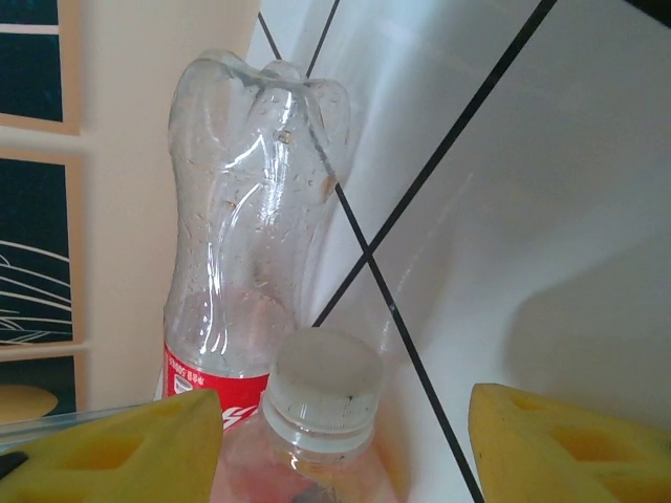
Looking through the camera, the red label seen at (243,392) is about 18 centimeters away.
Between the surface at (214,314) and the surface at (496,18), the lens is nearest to the surface at (496,18).
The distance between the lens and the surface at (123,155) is 36 centimeters.
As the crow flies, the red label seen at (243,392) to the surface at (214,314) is 4 centimeters.
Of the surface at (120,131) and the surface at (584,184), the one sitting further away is the surface at (120,131).
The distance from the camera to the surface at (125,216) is 41 centimeters.
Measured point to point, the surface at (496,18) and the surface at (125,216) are 40 centimeters apart.
